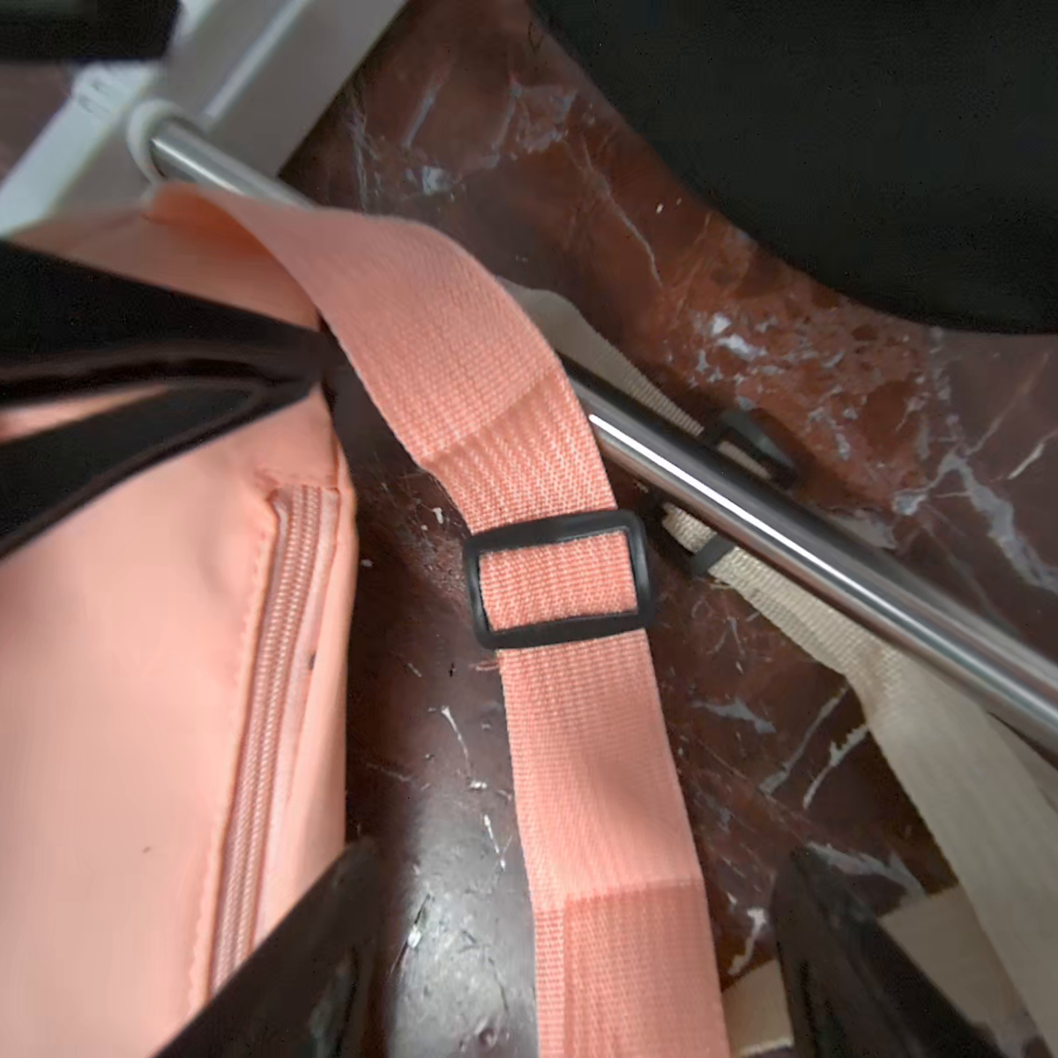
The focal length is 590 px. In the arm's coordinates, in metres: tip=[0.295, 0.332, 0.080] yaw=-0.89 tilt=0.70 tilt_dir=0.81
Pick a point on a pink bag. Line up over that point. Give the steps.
Pink bag: pixel (48, 802)
Going straight down, the gripper lands at: (598, 804)
Error right in the picture: about -0.134 m
Error up in the picture: about -0.001 m
Picture right, in the arm's axes = (cos(yaw), sin(yaw)) = (cos(-0.89), sin(-0.89)) = (0.629, -0.777)
Picture up, in the arm's axes = (-sin(yaw), cos(yaw)) = (0.777, 0.629)
Move = error right * picture right + error up * picture up = -0.134 * (0.629, -0.777) + (-0.001) * (0.777, 0.629) = (-0.085, 0.103) m
Goal = tip + move = (0.295, 0.332) + (-0.085, 0.103) = (0.210, 0.435) m
Length of the move = sqrt((-0.085)^2 + 0.103^2) = 0.134 m
Lined up already (within 0.02 m)? 0.134 >= 0.02, so no
